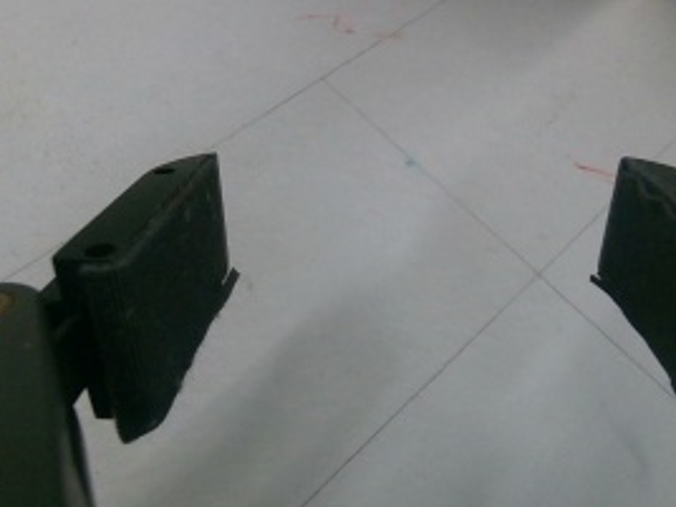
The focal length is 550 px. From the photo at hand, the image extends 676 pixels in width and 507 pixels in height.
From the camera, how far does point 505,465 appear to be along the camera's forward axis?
0.126 meters

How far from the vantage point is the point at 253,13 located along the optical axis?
190mm

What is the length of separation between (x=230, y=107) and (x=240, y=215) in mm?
39

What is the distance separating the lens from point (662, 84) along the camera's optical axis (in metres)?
0.177

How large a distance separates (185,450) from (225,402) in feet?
0.044

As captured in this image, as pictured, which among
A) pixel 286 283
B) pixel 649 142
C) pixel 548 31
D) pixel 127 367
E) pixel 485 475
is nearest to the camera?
pixel 127 367

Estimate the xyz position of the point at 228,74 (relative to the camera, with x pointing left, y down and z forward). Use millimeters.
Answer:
(35, -58, 178)

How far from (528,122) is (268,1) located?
100 mm

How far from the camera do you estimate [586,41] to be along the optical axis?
186 millimetres

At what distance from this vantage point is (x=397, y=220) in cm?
15.5

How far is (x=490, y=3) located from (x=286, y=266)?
0.125m

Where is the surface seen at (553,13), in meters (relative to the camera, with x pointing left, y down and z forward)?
(-0.079, -0.087, 0.192)

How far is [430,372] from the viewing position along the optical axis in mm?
136

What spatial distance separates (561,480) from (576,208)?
3.00 inches

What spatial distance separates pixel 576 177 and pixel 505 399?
2.86 inches

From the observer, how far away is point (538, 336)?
139 millimetres

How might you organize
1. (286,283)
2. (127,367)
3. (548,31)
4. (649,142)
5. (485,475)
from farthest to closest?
1. (548,31)
2. (649,142)
3. (286,283)
4. (485,475)
5. (127,367)

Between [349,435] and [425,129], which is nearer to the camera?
[349,435]

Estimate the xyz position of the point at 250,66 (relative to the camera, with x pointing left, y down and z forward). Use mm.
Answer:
(28, -61, 179)

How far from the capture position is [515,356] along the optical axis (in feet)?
0.450

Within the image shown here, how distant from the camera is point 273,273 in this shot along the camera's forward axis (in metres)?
0.147

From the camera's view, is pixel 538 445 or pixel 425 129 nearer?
pixel 538 445

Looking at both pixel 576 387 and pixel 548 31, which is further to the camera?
pixel 548 31
